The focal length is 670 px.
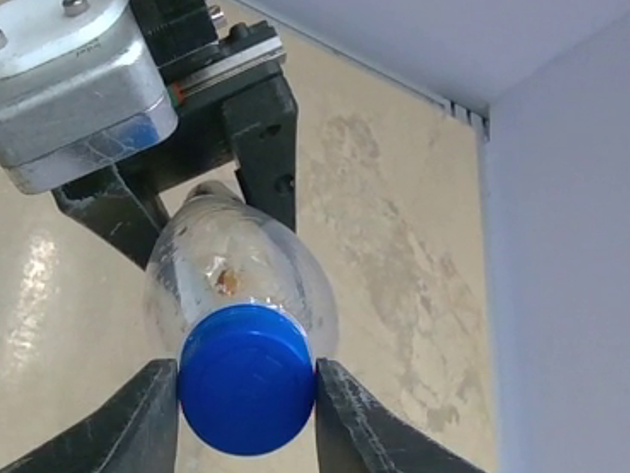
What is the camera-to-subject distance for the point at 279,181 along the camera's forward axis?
239 millimetres

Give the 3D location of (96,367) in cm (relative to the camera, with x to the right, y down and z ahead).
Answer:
(-17.0, 10.2, 50.5)

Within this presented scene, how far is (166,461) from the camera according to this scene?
12.3 centimetres

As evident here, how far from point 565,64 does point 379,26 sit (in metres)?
0.237

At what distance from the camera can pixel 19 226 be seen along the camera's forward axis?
51.2 cm

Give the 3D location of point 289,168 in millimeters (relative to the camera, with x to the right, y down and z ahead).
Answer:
(-9, -23, 237)

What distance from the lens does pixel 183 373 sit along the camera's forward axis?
14.0 cm

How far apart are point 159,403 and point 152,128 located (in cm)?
7.0

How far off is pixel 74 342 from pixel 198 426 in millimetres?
398

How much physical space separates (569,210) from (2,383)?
633 mm

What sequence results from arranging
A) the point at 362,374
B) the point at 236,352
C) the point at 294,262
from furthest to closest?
the point at 362,374 → the point at 294,262 → the point at 236,352

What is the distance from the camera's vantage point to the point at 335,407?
0.114m

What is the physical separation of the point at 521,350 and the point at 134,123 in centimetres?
70.8

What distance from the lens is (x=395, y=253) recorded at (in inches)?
29.45

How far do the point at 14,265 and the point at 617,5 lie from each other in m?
0.722

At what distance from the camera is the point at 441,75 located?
0.929 metres

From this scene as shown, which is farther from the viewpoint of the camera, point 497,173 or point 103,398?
point 497,173

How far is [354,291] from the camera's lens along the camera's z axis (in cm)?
69.3

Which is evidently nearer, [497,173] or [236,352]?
[236,352]

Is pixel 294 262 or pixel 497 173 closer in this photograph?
pixel 294 262

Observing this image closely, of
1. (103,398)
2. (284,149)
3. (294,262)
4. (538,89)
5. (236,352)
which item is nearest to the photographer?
(236,352)

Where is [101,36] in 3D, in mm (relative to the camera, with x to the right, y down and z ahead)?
(-47, -44, 147)

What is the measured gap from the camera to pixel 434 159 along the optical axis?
2.788 feet
